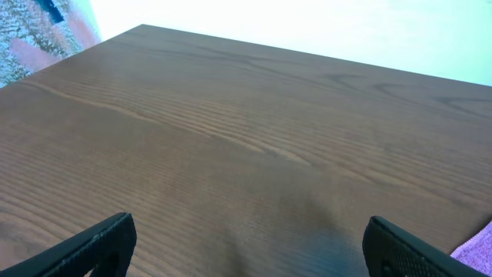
**Distance of the purple cloth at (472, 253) from the gripper fingertips? Roughly is fine.**
27 centimetres.

